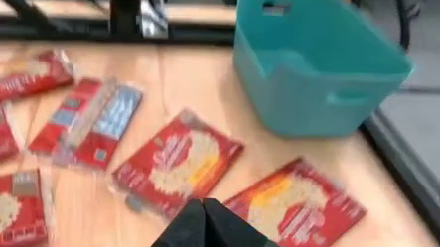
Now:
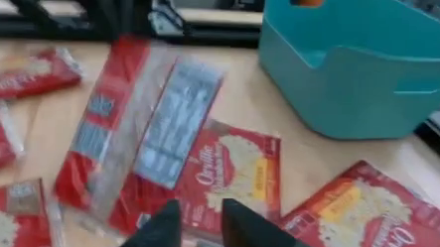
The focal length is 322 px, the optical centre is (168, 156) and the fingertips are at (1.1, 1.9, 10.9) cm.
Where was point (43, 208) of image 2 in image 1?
[39, 192]
